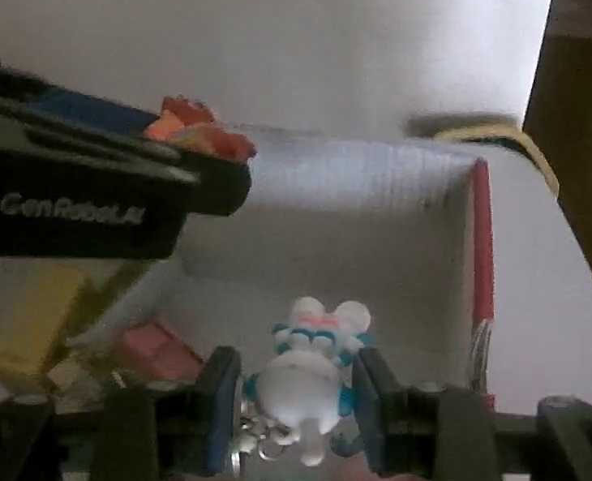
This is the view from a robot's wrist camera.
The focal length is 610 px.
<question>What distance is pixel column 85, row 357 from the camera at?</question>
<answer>roughly 26.5cm</answer>
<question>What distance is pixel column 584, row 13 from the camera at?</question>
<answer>roughly 209.9cm</answer>
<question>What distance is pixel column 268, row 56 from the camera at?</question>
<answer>roughly 108.5cm</answer>
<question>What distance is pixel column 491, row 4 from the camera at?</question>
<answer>roughly 99.8cm</answer>
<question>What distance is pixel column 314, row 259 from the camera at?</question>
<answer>roughly 30.6cm</answer>
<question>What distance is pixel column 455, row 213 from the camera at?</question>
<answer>roughly 26.4cm</answer>
